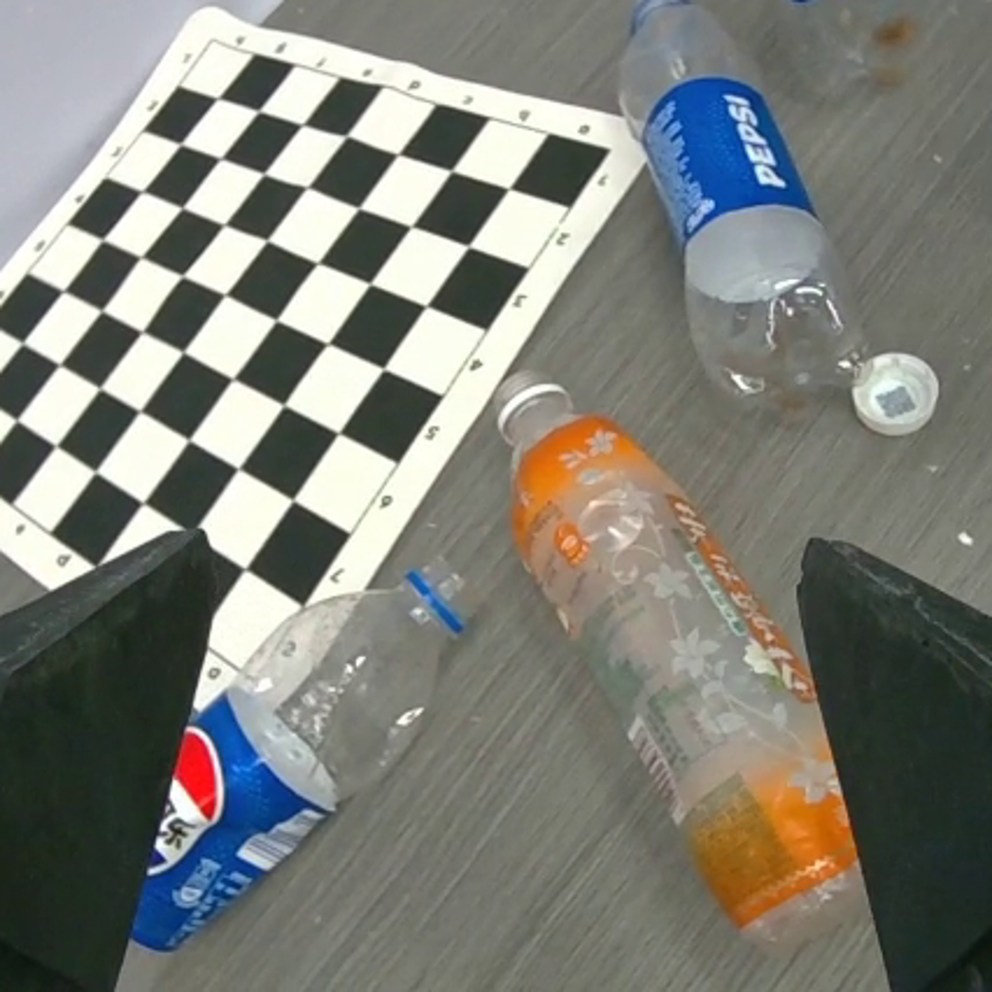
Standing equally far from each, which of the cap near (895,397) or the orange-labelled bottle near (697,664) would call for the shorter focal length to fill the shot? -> the orange-labelled bottle
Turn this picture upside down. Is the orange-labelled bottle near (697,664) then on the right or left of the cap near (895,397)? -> right
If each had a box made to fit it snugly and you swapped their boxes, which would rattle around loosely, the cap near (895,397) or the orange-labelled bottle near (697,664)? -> the cap
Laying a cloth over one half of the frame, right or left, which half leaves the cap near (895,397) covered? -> right
